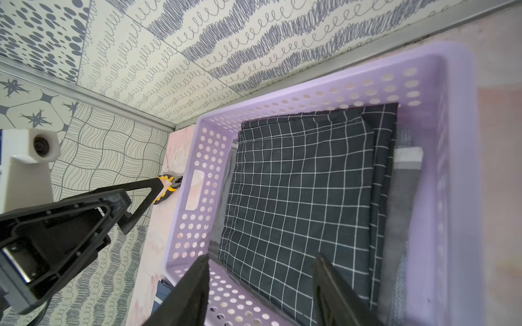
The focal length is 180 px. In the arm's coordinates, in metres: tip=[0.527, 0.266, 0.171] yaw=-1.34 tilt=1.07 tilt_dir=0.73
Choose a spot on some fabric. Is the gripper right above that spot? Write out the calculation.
Fabric: at (301, 207)
Spot straight below the gripper: (338, 257)
Gap right in the image ≈ -0.036 m
Gap up in the image ≈ 0.048 m
Image right, in the arm's axes = (cos(yaw), sin(yaw)) = (cos(-1.34), sin(-1.34)) = (0.229, -0.973)
Image up, in the arm's axes = (-sin(yaw), cos(yaw)) = (0.973, 0.229)
Move = gap right * image right + gap up * image up = -0.036 * (0.229, -0.973) + 0.048 * (0.973, 0.229) = (0.038, 0.046) m
New position = tip + move = (0.527, 0.266) + (0.038, 0.046) = (0.565, 0.312) m
Distance to move = sqrt(0.038^2 + 0.046^2) = 0.060 m
Lined up (within 0.02 m)? 0.060 >= 0.02, so no
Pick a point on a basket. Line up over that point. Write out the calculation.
Basket: at (425, 78)
Spot straight below the gripper: (338, 257)
Gap right in the image ≈ 0.097 m
Gap up in the image ≈ 0.122 m
Image right, in the arm's axes = (cos(yaw), sin(yaw)) = (cos(-1.34), sin(-1.34)) = (0.229, -0.973)
Image up, in the arm's axes = (-sin(yaw), cos(yaw)) = (0.973, 0.229)
Move = gap right * image right + gap up * image up = 0.097 * (0.229, -0.973) + 0.122 * (0.973, 0.229) = (0.141, -0.066) m
New position = tip + move = (0.527, 0.266) + (0.141, -0.066) = (0.668, 0.200) m
Distance to move = sqrt(0.141^2 + (-0.066)^2) = 0.156 m
Lined up before moving (within 0.02 m)? 0.156 >= 0.02, so no
